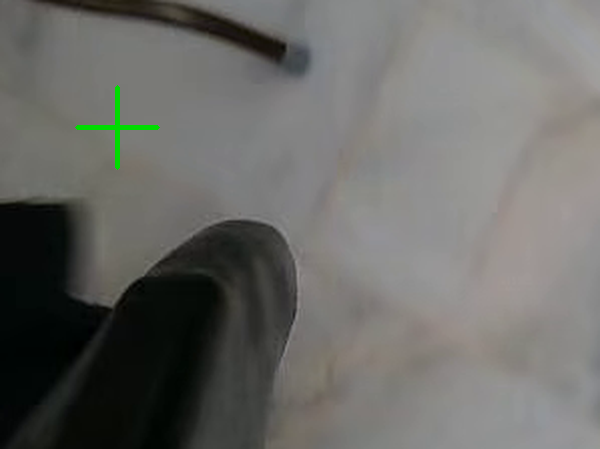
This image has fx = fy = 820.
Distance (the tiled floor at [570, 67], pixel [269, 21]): 0.289 meters
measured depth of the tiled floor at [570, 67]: 0.717 meters
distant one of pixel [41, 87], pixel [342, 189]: Pixel [41, 87]
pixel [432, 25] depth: 0.755 meters
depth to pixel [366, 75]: 0.750 meters
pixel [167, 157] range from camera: 0.780 meters
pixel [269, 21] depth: 0.792 meters
